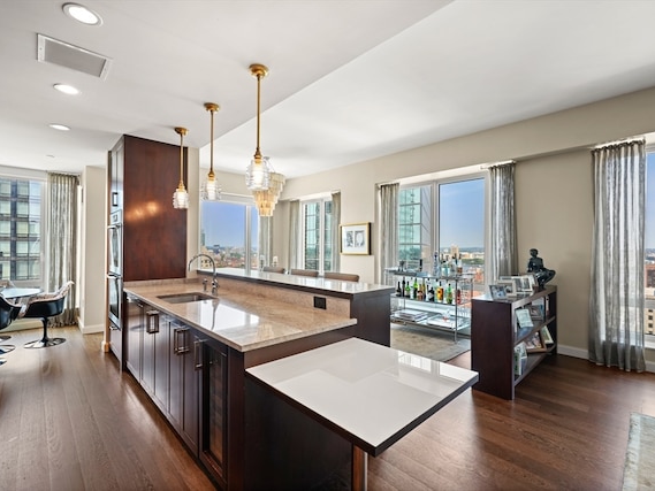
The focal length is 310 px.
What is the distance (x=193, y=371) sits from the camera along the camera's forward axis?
6.38 ft

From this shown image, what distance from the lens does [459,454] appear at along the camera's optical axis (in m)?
2.06

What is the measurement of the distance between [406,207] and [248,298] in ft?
12.1

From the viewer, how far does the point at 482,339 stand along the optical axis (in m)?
3.02

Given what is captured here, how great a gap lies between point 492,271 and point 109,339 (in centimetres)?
530

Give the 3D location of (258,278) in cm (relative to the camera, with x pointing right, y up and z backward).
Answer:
(-64, -31, -290)

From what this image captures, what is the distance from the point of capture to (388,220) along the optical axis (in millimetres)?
5649

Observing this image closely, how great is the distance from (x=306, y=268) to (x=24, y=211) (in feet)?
17.5

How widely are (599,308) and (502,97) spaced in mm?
2673

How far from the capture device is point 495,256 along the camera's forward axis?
4302 millimetres

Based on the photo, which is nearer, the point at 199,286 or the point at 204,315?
the point at 204,315

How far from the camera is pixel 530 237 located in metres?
4.14

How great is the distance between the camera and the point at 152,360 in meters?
2.65

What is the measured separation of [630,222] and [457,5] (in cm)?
311

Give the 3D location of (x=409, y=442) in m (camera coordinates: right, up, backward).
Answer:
(0.58, -1.39, -2.20)

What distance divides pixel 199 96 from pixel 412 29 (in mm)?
1752

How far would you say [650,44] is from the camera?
2.48 meters

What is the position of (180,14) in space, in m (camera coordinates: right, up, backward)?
(-0.79, 1.24, -1.67)

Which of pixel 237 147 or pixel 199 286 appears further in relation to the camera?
pixel 237 147

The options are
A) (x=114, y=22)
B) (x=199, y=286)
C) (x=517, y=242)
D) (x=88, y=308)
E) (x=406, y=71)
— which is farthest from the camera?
(x=88, y=308)

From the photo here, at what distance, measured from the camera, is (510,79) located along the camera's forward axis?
299 cm

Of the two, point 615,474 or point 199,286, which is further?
point 199,286

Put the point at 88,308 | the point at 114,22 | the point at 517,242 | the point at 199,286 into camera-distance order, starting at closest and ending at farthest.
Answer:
the point at 114,22
the point at 199,286
the point at 517,242
the point at 88,308
